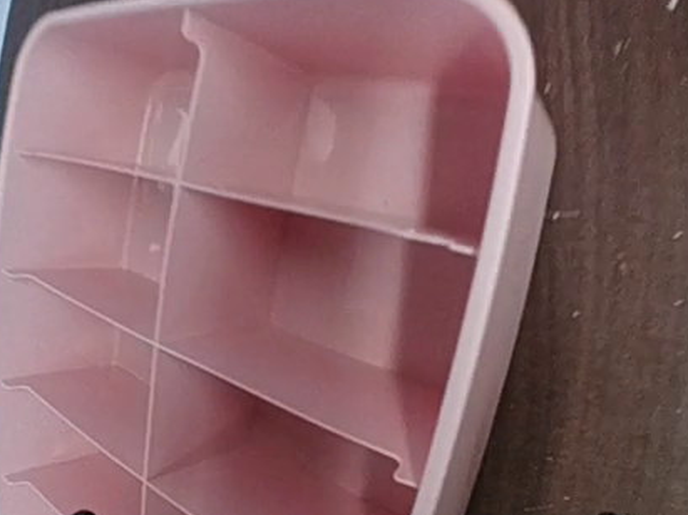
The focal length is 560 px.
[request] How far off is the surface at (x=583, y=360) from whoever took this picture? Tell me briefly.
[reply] It's about 7.2 inches away.
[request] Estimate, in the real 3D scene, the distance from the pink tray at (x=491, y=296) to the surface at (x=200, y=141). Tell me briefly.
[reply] Straight line: 4.6 inches.
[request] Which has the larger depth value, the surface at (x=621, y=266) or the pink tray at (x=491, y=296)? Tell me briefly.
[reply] The surface at (x=621, y=266) is the more distant one.
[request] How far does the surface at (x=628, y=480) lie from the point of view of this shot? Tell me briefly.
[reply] Estimated at 6.8 inches.
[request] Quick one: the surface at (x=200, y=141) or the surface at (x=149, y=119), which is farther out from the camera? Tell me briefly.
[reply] The surface at (x=149, y=119) is farther.
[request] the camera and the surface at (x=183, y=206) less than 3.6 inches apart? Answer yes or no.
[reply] no
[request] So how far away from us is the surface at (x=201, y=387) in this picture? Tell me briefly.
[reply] I'd estimate 8.4 inches.
